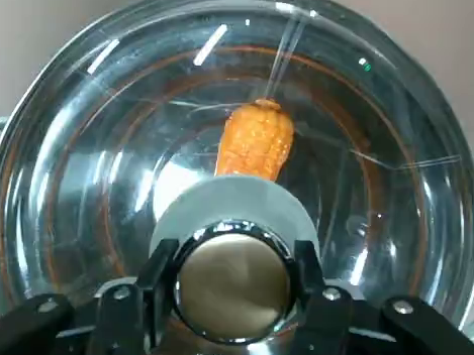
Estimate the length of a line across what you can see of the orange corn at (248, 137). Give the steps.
Actual size ≈ 4.2 cm
Endpoints: (222, 134), (293, 143)
Size in pixels = √((293 − 222)² + (143 − 134)²) = 72 px
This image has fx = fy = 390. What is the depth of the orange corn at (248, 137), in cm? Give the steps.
Distance from the camera = focal length × actual size ÷ size in pixels = 390 × 4.2 ÷ 72 = 22.8 cm
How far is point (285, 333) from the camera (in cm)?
17.9
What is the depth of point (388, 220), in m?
0.208
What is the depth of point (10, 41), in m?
0.323
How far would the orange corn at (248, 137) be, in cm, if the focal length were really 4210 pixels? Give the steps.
Distance from the camera = focal length × actual size ÷ size in pixels = 4210 × 4.2 ÷ 72 = 245.6 cm
